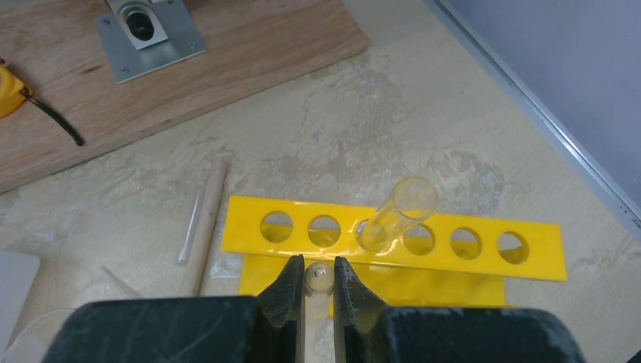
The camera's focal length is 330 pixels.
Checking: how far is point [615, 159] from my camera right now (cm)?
Looks like 36 cm.
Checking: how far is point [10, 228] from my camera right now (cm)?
Looks like 30 cm.
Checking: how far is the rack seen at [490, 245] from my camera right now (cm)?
Looks like 22 cm.
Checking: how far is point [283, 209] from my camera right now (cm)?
Looks like 22 cm.
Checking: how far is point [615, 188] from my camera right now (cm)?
Looks like 36 cm.
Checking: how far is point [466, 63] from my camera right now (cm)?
Looks like 38 cm.
